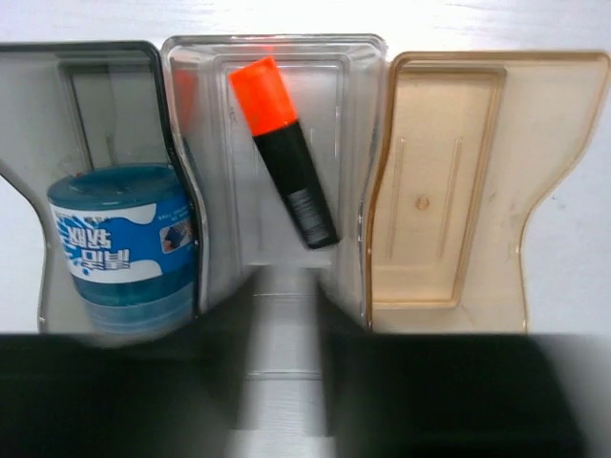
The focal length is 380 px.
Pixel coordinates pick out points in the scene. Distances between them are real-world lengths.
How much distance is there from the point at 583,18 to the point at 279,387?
0.289 m

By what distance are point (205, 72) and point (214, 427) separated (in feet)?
0.582

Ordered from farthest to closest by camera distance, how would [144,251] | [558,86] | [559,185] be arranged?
[559,185] > [558,86] > [144,251]

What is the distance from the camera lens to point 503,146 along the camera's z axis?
0.209 m

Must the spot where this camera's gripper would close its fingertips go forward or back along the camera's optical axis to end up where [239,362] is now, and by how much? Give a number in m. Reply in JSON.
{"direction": "back", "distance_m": 0.074}

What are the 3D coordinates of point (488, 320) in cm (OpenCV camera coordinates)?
(13.2, 6.1, 25.8)

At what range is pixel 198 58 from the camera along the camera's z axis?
0.185 metres

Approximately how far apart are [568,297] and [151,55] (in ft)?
0.929

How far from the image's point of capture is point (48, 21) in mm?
185

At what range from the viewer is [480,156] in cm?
21.1

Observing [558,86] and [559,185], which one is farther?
[559,185]

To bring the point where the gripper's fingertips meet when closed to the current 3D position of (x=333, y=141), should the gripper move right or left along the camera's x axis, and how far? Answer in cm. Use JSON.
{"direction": "right", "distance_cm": 2.5}

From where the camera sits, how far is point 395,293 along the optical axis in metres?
0.249

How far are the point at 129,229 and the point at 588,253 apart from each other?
0.883ft

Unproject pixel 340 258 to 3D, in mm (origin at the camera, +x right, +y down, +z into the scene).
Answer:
(27, 16, 238)

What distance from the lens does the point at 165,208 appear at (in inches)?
6.63

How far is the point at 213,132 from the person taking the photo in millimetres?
206

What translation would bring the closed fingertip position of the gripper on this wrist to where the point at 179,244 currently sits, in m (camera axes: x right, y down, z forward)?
(-0.051, -0.011, 0.030)

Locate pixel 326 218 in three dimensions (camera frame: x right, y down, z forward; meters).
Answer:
(0.015, -0.008, 0.209)

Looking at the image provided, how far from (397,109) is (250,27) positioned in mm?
86

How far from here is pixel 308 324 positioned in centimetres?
8.8

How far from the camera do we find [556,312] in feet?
0.837

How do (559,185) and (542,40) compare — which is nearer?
(542,40)

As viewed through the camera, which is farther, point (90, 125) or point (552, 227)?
point (552, 227)

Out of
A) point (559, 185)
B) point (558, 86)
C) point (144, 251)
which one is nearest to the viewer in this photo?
point (144, 251)

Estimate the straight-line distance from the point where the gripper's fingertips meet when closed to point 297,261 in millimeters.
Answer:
90
